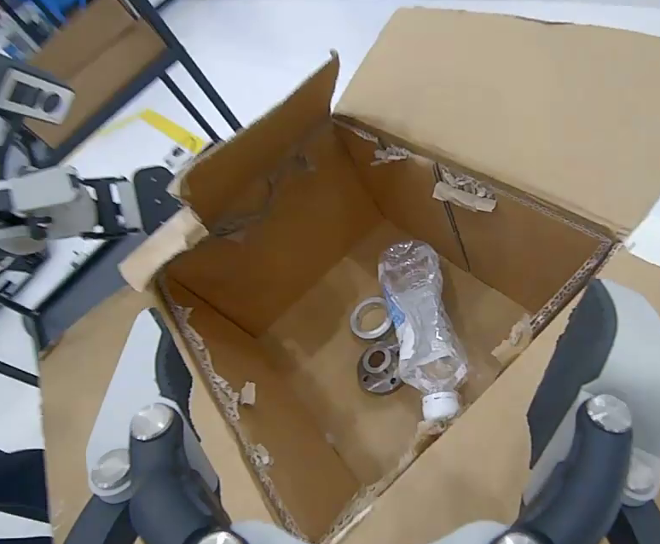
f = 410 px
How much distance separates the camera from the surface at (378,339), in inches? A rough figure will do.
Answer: 17 in
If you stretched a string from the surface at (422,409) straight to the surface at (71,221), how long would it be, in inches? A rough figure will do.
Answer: 13 in
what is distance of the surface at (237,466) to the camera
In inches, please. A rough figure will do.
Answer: 10 in
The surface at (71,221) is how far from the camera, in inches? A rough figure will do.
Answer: 13 in
